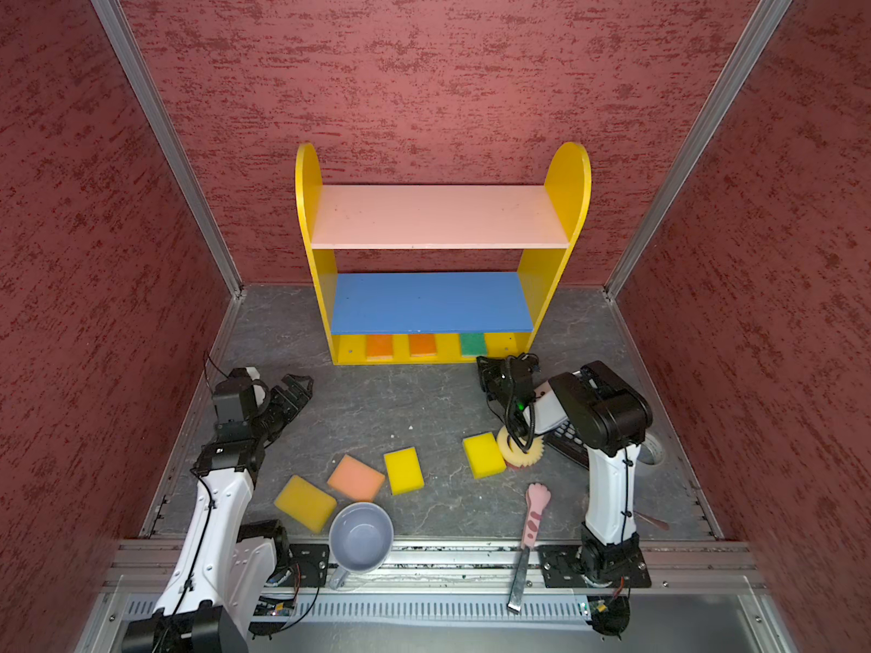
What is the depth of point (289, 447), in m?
0.910
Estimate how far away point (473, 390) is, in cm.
100.8
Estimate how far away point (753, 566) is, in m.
0.769
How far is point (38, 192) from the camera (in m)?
0.598
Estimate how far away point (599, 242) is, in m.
1.151
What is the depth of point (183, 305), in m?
0.995
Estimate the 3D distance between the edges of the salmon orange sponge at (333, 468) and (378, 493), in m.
0.110
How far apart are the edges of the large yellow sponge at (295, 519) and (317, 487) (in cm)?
7.3
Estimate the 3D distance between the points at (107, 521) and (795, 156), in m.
1.416
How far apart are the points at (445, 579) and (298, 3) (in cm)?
109.7
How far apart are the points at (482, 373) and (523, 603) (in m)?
0.452
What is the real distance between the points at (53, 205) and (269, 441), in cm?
51.5
